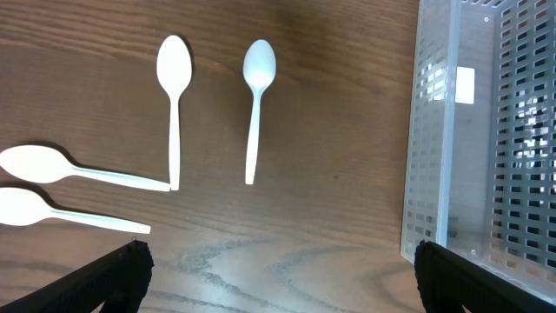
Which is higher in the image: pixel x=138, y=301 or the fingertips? In the image, the fingertips appear higher than pixel x=138, y=301.
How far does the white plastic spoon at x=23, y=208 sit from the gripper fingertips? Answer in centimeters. roughly 33.1 cm
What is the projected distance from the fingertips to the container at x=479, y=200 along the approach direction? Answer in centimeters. It's 21.2 cm.
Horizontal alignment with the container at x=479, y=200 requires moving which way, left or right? Right, judging by the image.
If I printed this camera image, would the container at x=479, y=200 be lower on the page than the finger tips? No.
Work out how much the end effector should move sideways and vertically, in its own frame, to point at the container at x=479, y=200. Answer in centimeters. Move the gripper 24.3 cm right and 12.4 cm down.
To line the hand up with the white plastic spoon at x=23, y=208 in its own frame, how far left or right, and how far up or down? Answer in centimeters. Go 26.7 cm left and 10.3 cm down.
